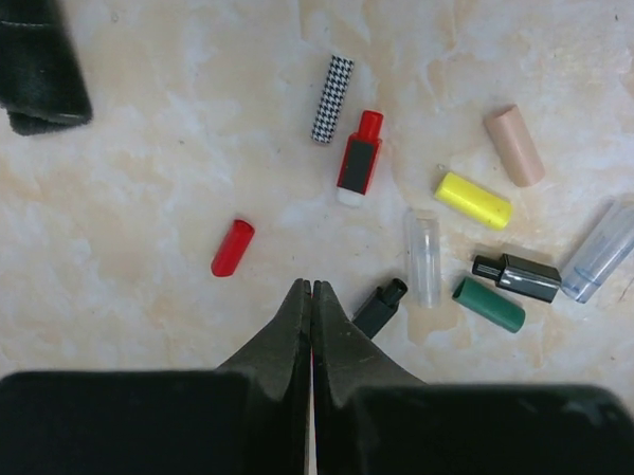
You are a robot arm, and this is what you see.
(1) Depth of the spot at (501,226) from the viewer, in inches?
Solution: Approximately 7.2in.
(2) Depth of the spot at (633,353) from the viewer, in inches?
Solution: Approximately 7.9in.
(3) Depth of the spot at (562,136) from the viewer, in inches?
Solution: Approximately 6.9in.
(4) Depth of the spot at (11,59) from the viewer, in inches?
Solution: Approximately 8.2in.
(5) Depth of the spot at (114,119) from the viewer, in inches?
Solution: Approximately 9.1in.
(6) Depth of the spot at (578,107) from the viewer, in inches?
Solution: Approximately 6.7in.
